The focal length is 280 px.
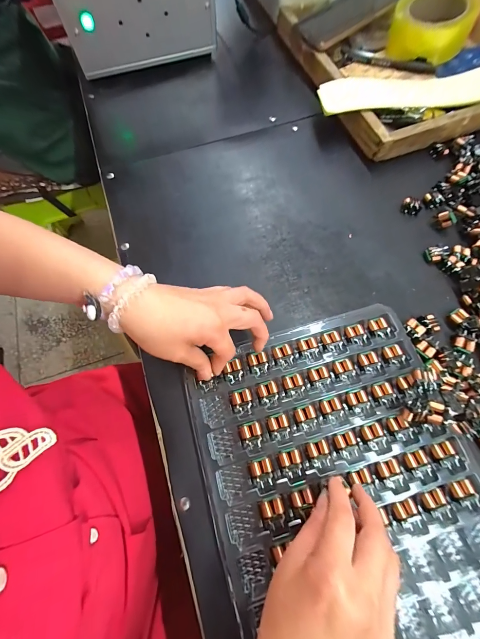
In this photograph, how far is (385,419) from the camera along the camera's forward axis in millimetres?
284

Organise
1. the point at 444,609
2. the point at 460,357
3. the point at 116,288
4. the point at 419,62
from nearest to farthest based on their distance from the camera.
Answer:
the point at 116,288, the point at 444,609, the point at 460,357, the point at 419,62

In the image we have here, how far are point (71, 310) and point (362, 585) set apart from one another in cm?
115.9

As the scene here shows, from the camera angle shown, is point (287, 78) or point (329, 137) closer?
point (329, 137)

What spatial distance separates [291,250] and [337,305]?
0.295ft

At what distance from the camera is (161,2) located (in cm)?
38.0

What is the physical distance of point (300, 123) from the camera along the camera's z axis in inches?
17.21

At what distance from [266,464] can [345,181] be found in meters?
0.387

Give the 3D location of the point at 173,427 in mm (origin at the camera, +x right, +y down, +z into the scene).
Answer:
(-71, 110, 295)

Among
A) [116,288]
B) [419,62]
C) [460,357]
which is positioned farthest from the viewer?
[419,62]

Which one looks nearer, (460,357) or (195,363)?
(195,363)

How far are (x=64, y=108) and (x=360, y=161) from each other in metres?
0.585

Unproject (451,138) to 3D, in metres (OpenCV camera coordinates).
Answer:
(0.310, -0.269, 0.410)

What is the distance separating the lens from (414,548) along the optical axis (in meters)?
0.263

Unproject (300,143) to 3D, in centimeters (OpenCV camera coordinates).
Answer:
(9.3, -27.5, 42.3)

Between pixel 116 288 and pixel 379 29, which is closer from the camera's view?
pixel 116 288

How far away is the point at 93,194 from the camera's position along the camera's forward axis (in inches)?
26.98

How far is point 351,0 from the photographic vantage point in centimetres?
48.7

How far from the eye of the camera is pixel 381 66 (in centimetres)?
43.9

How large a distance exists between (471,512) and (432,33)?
2.011 ft

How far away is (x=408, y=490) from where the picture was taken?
0.856 feet

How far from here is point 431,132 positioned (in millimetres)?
388

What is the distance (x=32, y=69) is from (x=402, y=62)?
26.63 inches
